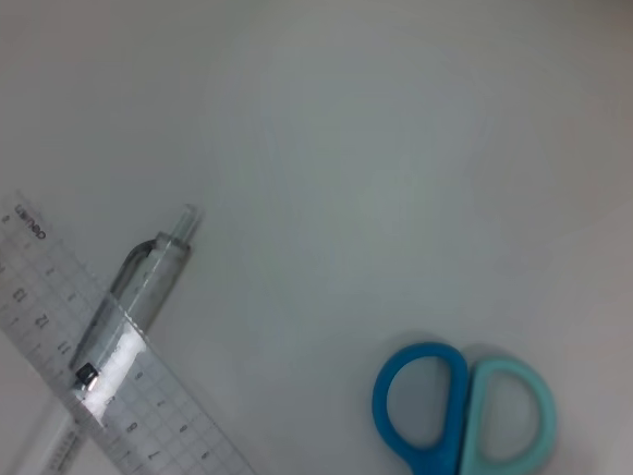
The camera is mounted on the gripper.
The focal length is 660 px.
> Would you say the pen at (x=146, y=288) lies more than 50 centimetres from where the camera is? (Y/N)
N
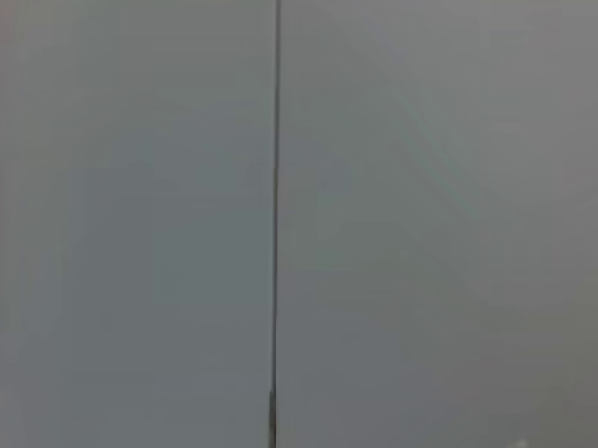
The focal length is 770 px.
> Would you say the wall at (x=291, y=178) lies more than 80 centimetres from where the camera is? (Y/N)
N
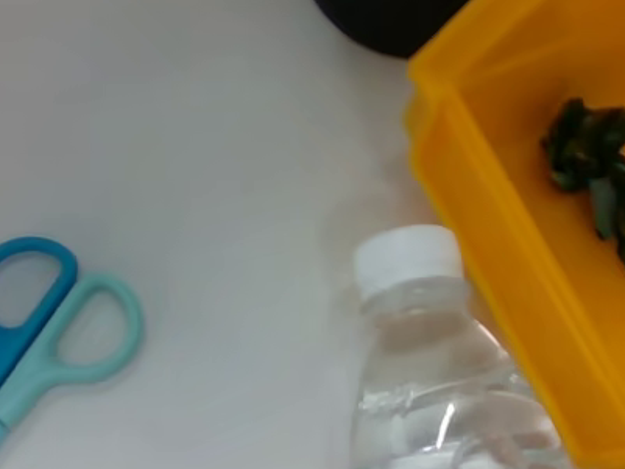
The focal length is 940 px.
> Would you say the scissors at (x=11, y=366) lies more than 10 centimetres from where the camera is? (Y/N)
Y
